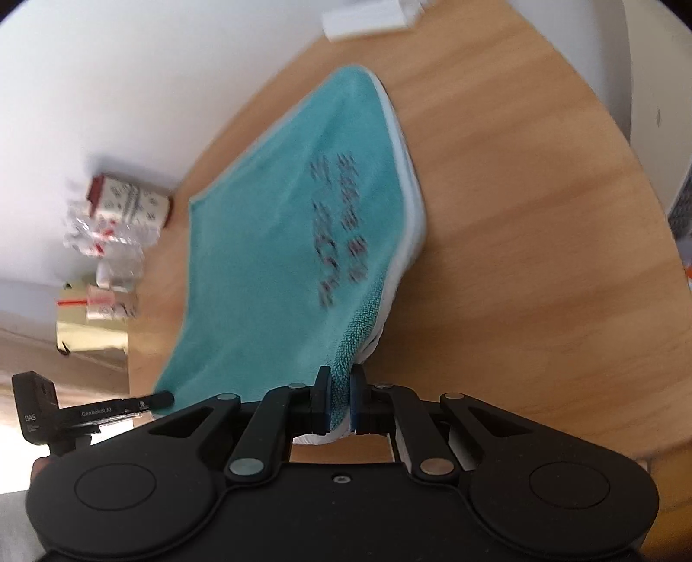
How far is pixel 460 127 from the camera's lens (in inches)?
7.59

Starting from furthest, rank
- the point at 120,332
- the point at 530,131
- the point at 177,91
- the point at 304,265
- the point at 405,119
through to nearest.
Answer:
the point at 120,332, the point at 177,91, the point at 304,265, the point at 405,119, the point at 530,131

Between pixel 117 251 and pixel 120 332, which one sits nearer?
pixel 117 251

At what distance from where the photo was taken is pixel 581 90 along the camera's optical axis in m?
0.134

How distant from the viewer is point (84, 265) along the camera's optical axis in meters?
0.754

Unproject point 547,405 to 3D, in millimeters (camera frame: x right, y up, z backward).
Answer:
(110, -56, -142)

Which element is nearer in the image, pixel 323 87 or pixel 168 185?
pixel 323 87

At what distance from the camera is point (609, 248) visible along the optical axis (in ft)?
0.419

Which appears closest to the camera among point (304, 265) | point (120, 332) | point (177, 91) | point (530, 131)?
point (530, 131)

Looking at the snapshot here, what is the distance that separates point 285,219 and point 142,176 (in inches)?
16.04

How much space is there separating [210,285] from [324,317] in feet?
0.645

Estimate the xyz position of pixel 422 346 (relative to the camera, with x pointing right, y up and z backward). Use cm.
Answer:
(5.2, -2.9, -19.7)

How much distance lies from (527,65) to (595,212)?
0.395ft

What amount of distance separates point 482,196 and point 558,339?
9.5 cm

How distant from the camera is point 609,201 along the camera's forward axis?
12.8 cm

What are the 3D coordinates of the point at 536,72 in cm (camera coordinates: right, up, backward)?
(13.5, 15.5, -15.4)

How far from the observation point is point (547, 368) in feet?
0.478

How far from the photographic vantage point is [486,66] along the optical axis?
0.179m

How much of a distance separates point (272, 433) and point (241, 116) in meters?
0.473

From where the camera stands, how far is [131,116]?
37.0 cm

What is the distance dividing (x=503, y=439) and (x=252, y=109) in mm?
472

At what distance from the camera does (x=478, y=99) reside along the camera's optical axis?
0.605ft
